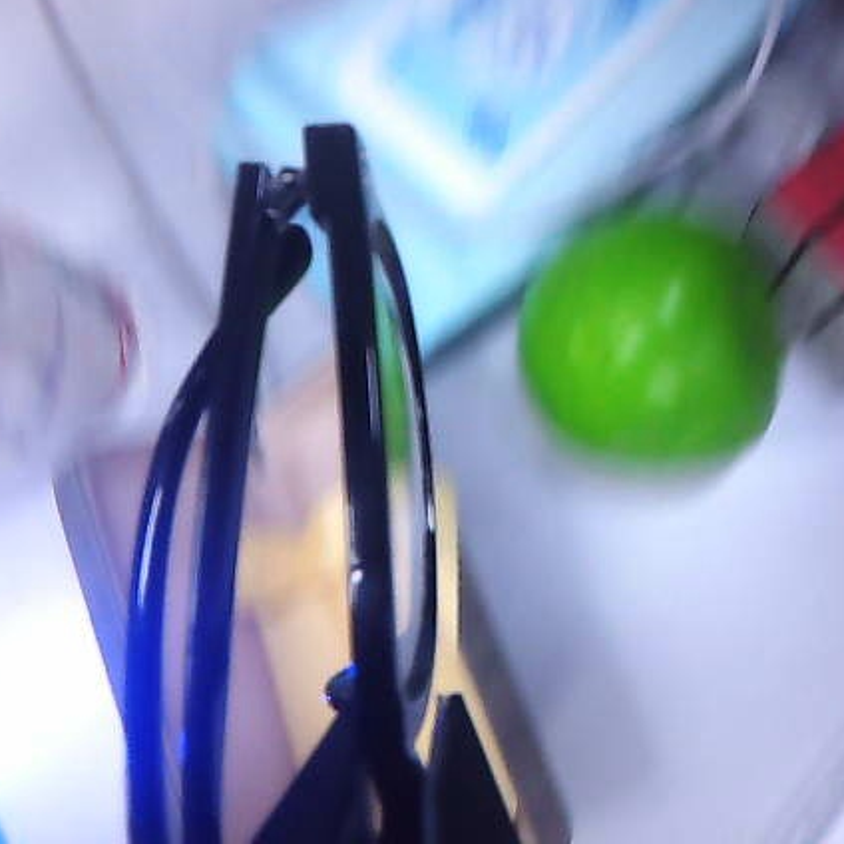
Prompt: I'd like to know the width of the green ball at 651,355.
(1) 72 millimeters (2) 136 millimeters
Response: 1

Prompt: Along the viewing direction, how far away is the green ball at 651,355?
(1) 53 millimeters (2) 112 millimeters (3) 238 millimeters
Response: 3

